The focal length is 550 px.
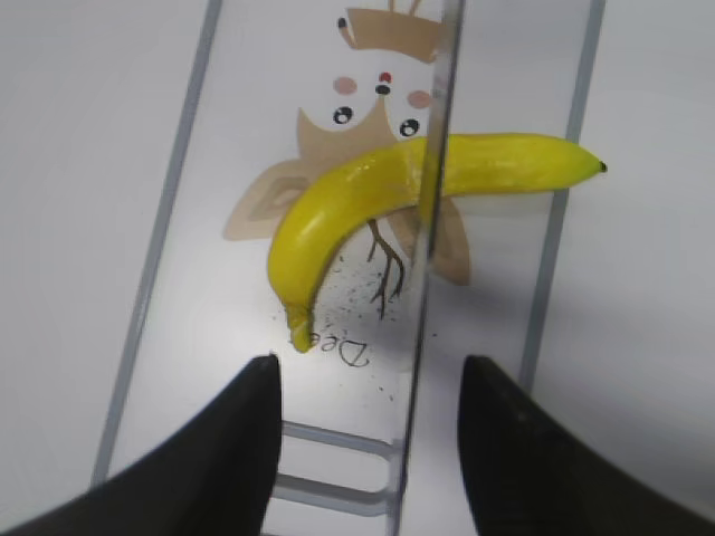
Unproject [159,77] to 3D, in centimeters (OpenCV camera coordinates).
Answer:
(-11.4, -9.9, 31.4)

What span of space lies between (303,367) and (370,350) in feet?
0.128

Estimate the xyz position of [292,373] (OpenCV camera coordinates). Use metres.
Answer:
(-0.038, 0.068, 0.307)

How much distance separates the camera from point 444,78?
30.9cm

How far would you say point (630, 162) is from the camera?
1.005 feet

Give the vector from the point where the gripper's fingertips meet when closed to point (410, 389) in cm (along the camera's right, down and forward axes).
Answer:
(2.6, 4.4, 18.5)

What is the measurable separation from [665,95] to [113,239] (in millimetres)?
319

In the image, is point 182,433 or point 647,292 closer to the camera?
point 182,433

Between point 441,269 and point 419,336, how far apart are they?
39 mm

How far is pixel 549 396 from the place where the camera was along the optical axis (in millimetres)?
307

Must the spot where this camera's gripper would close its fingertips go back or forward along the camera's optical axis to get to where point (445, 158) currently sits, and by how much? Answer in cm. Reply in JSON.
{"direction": "forward", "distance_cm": 15.9}

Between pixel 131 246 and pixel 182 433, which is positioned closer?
pixel 182 433

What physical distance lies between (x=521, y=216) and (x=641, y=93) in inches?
3.75

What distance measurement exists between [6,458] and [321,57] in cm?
29.0

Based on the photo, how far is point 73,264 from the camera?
0.314 m

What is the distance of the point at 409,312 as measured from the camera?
30.5 centimetres

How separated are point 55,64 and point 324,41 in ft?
0.507

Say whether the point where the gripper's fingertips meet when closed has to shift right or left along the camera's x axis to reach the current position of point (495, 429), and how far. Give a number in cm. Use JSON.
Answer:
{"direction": "right", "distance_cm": 2.1}

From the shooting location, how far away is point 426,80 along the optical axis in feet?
1.014

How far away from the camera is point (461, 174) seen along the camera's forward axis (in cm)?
28.0

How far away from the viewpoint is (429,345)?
0.305 metres

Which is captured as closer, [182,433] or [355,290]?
[182,433]

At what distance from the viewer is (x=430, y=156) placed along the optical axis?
28.3cm

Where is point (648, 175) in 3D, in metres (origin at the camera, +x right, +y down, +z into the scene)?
(0.159, -0.042, 0.306)

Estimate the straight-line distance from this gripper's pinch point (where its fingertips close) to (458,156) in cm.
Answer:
18.5
